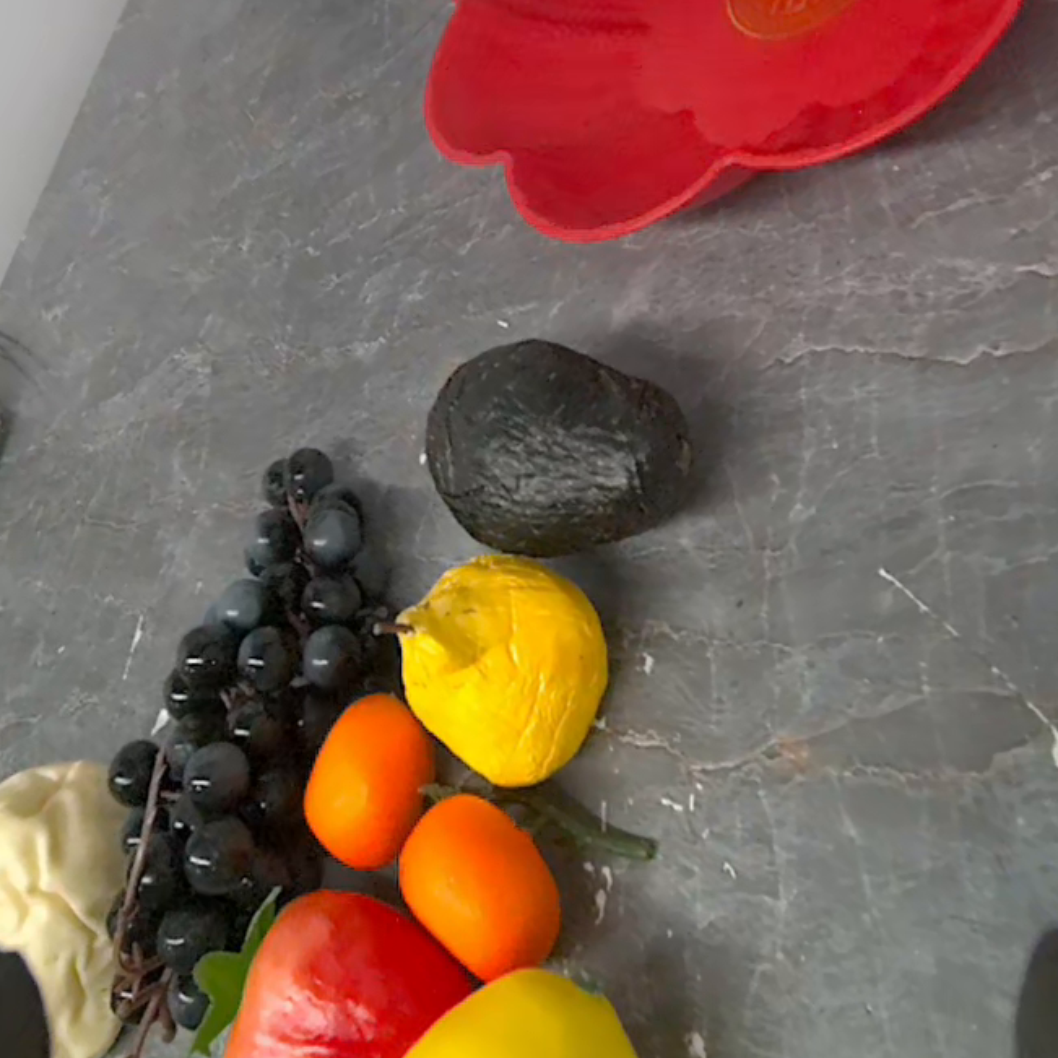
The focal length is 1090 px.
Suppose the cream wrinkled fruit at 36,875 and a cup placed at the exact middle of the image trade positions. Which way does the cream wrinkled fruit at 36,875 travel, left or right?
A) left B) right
B
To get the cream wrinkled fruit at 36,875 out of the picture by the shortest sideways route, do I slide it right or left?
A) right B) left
B
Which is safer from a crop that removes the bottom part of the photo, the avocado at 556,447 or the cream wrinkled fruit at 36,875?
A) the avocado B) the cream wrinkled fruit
A
